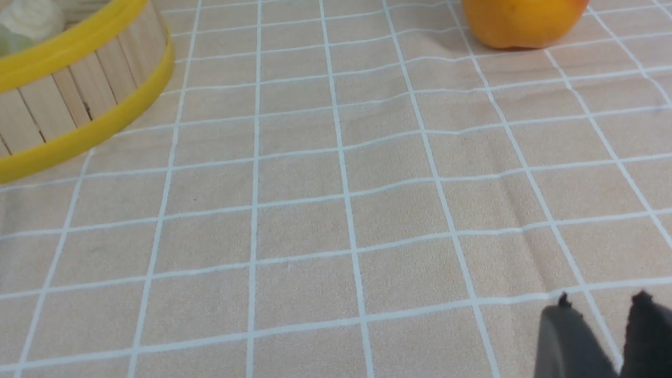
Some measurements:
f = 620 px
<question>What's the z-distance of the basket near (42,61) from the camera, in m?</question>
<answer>~0.33 m</answer>
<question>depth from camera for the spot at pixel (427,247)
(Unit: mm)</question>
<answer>~295 mm</answer>
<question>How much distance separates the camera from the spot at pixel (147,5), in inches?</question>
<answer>~16 in</answer>
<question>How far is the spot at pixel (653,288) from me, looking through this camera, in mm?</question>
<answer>~265 mm</answer>
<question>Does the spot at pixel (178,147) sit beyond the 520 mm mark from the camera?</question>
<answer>No</answer>
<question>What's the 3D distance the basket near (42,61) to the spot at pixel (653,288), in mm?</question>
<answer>~320 mm</answer>
